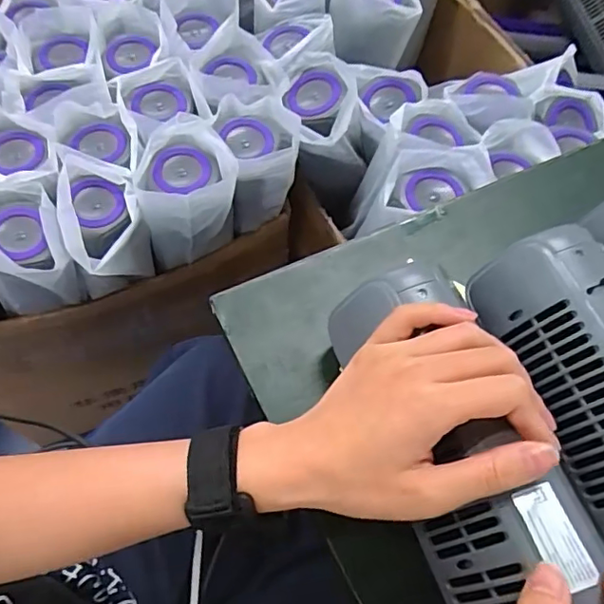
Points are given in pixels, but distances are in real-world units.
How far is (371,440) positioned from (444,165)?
41.3 centimetres

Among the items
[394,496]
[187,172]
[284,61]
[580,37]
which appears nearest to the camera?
[394,496]

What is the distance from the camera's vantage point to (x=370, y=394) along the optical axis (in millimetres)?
272

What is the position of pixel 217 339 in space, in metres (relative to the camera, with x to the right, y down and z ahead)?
(-0.093, 0.041, 0.585)

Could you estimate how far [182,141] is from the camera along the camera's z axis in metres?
0.590

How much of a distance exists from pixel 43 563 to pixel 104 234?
34.1 centimetres

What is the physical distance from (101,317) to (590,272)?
534mm

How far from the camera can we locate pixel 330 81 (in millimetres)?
660

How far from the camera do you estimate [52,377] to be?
739 millimetres

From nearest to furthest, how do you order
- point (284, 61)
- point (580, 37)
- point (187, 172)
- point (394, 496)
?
point (394, 496)
point (187, 172)
point (284, 61)
point (580, 37)

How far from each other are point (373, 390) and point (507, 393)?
6.0 centimetres

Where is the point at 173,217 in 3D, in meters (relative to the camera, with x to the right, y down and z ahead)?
(-0.135, -0.087, 0.563)

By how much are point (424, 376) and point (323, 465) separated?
6.5 centimetres

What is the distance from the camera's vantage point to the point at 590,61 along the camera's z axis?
1.122m

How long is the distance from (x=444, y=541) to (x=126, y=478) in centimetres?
16.7

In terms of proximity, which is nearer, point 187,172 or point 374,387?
point 374,387

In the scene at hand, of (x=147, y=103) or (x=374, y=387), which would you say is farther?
(x=147, y=103)

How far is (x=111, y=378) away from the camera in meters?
0.785

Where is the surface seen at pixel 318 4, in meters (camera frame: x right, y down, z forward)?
(0.016, -0.362, 0.698)

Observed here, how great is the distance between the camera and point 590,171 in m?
0.484

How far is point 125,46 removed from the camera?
0.649m

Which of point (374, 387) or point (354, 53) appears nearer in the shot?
point (374, 387)

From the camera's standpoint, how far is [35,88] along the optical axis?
1.993 feet
